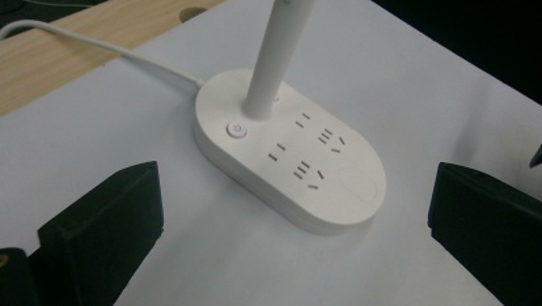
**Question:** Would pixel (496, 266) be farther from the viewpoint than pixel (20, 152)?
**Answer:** no

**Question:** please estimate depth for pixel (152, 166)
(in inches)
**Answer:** 3.2

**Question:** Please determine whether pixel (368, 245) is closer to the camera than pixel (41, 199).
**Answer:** no

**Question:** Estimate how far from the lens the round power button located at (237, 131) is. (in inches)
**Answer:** 8.8

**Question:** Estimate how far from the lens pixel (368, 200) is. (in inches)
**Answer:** 8.9

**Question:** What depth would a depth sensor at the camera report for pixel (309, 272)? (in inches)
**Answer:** 8.5

